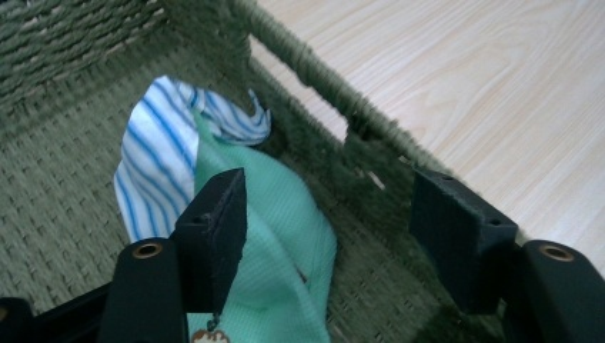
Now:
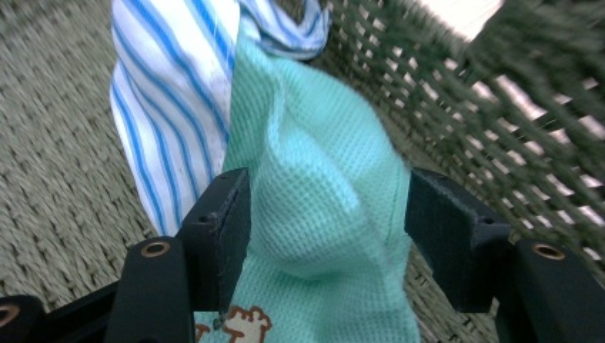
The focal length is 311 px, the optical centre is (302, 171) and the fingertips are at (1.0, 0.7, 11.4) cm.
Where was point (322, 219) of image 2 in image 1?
[258, 262]
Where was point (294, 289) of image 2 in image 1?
[248, 316]
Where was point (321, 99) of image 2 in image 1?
[264, 176]
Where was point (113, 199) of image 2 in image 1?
[111, 253]
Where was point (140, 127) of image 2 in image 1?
[135, 203]
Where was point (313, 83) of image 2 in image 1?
[258, 164]
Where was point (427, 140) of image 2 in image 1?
[345, 199]
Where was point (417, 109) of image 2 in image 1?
[334, 178]
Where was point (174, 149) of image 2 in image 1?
[159, 218]
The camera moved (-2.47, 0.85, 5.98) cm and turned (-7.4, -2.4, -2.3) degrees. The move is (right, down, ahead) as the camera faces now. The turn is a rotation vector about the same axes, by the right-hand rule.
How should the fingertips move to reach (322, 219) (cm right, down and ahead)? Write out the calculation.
Match in image 1: (258, 262)
Lens distortion: small
Corrected for the turn = (258, 262) rotated by (7.4, 2.4, 2.3) degrees = (270, 218)
Parallax in x = 270 − 322 = -52 px
Pixels from centre = 270 − 302 = -32 px
Depth = (focal length × move right − pixels from centre × move ahead) / parallax = (311 × (-2.47) − (-32) × 5.98) / (-52) = (-768.17 − (-191.36)) / (-52) = -576.81 / (-52) = 11.1 cm
Right of the camera = (x − centre x) × depth / focal length = (322 − 302) × 11.1 / 311 = 0.7 cm
Down from the camera = (y − centre y) × depth / focal length = (219 − 171) × 11.1 / 311 = 1.7 cm
Offset = (right, down, depth) − fingertips = (0.7, 1.7, 11.1) − (1.0, 0.7, 11.4) = (-0.3, 1.0, -0.3) cm
Between the fingers? yes
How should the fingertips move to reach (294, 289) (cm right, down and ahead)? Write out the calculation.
Match in image 1: (248, 316)
Lens distortion: small
Corrected for the turn = (248, 316) rotated by (7.4, 2.4, 2.3) degrees = (259, 267)
Parallax in x = 259 − 294 = -35 px
Pixels from centre = 259 − 302 = -43 px
Depth = (focal length × move right − pixels from centre × move ahead) / parallax = (311 × (-2.47) − (-43) × 5.98) / (-35) = (-768.17 − (-257.14)) / (-35) = -511.03 / (-35) = 14.6 cm
Right of the camera = (x − centre x) × depth / focal length = (294 − 302) × 14.6 / 311 = -0.4 cm
Down from the camera = (y − centre y) × depth / focal length = (289 − 171) × 14.6 / 311 = 5.5 cm
Offset = (right, down, depth) − fingertips = (-0.4, 5.5, 14.6) − (1.0, 0.7, 11.4) = (-1.4, 4.8, 3.2) cm
Between the fingers? no
